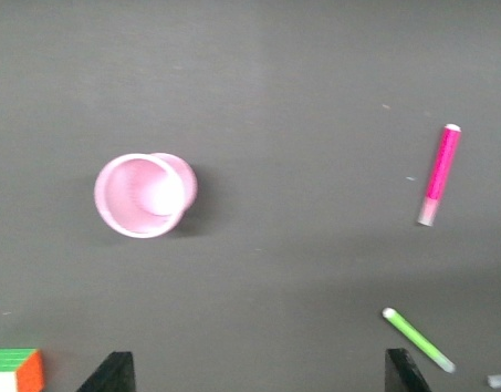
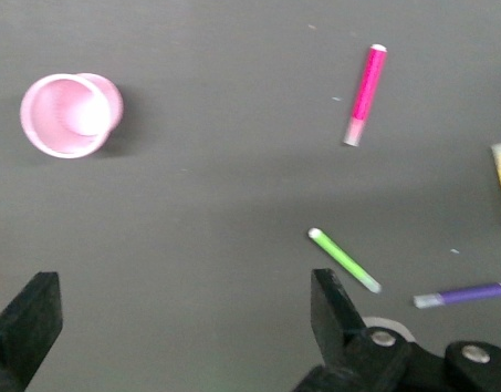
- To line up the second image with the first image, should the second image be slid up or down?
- down
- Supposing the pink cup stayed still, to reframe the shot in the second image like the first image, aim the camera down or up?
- up
